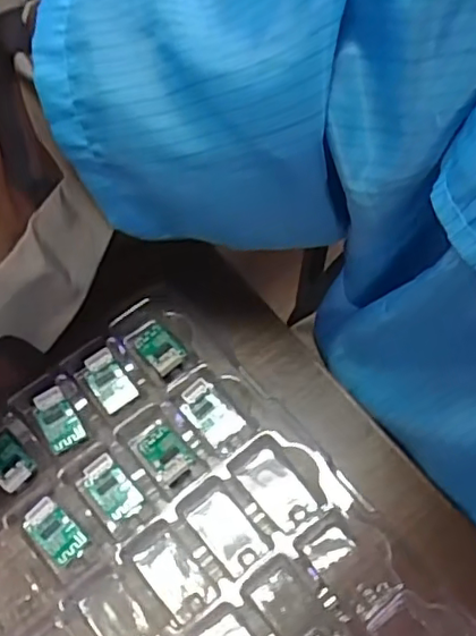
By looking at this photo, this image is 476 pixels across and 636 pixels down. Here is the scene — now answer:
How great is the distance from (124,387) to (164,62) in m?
0.153

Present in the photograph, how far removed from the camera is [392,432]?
0.309 meters

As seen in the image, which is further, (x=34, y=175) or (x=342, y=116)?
(x=34, y=175)

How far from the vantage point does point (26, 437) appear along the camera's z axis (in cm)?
30.7

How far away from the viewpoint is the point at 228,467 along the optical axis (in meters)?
0.293

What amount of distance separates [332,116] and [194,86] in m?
0.048

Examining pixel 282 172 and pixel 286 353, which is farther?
pixel 286 353

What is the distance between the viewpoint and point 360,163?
0.230 metres

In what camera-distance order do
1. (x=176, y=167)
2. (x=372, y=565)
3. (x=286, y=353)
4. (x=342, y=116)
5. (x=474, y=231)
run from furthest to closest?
(x=286, y=353) > (x=372, y=565) > (x=176, y=167) > (x=342, y=116) > (x=474, y=231)

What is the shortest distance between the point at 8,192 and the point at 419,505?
0.217 meters

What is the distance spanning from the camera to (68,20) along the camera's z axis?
259 mm

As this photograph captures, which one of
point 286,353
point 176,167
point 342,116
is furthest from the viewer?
point 286,353

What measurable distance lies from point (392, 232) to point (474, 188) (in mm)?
67

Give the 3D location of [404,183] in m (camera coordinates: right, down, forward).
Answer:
(0.055, -0.044, 0.230)

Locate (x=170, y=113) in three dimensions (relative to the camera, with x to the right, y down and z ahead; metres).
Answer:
(-0.023, -0.070, 0.244)

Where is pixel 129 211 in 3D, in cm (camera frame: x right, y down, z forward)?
(-4.4, -4.3, 28.2)

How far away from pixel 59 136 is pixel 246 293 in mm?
121

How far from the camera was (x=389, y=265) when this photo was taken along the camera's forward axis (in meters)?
0.281

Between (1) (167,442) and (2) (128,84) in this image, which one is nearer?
(2) (128,84)

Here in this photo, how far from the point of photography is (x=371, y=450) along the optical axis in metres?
0.308

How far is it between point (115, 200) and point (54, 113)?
3.8 centimetres

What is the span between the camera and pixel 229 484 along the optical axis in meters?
0.292

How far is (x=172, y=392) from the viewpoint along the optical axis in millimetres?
316
